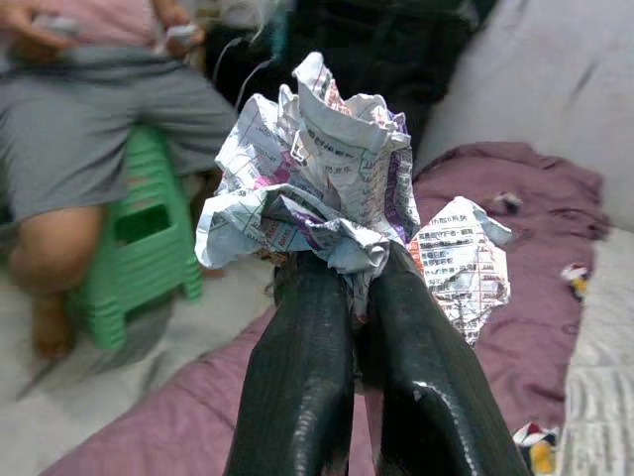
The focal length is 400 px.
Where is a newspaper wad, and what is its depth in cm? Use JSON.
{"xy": [315, 164], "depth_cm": 8.4}
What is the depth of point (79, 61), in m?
0.788
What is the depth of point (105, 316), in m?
0.980
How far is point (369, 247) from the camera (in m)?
0.074
